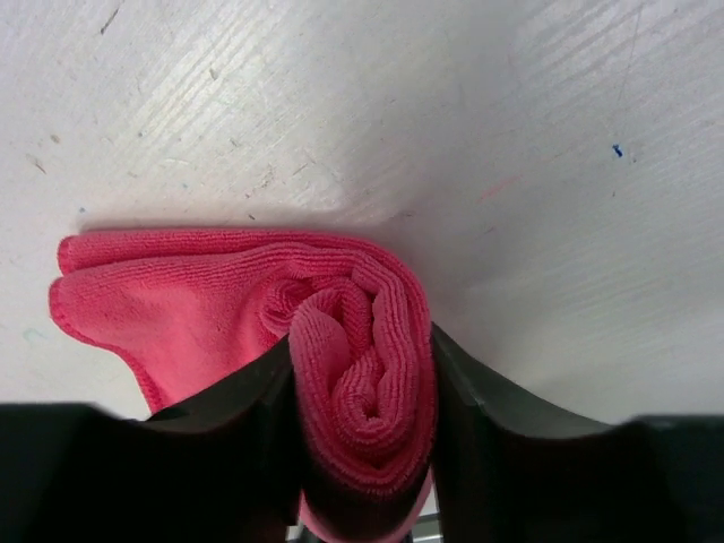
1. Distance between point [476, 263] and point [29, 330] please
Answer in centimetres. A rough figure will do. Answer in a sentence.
The distance from point [476, 263] to point [29, 330] is 22 cm.
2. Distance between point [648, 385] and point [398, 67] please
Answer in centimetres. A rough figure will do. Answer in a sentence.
The distance from point [648, 385] to point [398, 67] is 15 cm.
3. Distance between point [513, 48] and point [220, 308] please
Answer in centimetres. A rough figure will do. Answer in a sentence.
The distance from point [513, 48] to point [220, 308] is 12 cm.
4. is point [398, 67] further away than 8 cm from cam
Yes
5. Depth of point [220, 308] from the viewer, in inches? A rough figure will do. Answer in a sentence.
Along the camera's viewing axis, point [220, 308] is 6 in out.
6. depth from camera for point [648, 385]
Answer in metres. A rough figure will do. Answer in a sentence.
The distance between the lens and point [648, 385] is 0.17 m.
